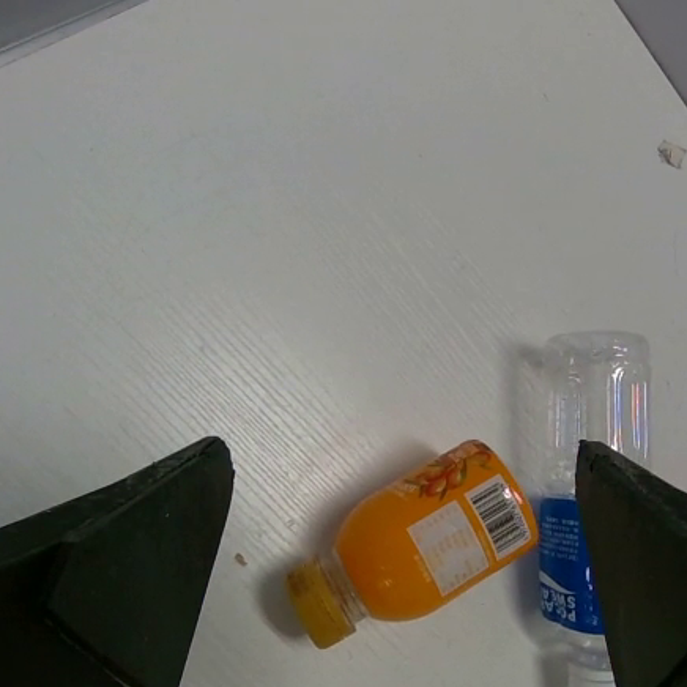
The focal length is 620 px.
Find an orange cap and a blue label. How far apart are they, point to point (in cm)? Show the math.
Orange cap: pixel (328, 626), depth ~ 27.8 cm
Blue label: pixel (569, 602), depth ~ 33.2 cm
Offset across the image ~ 12.2 cm
Depth offset = 33.2 - 27.8 = 5.4 cm
Distance = sqrt(offset across the image**2 + depth offset**2) = sqrt(12.2**2 + 5.4**2) = 13.3 cm
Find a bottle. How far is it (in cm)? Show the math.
Position in the image: (454, 520)
Edge pixels: (298, 615), (517, 484)
Apparent size = sqrt((517 - 298)**2 + (615 - 484)**2) = 255 px
True size ~ 11.6 cm
Distance = focal length * true size / apparent size = 620 * 11.6 / 255 = 28.2 cm
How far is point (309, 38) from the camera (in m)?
0.364
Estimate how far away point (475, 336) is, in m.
0.380
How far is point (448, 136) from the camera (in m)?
0.397
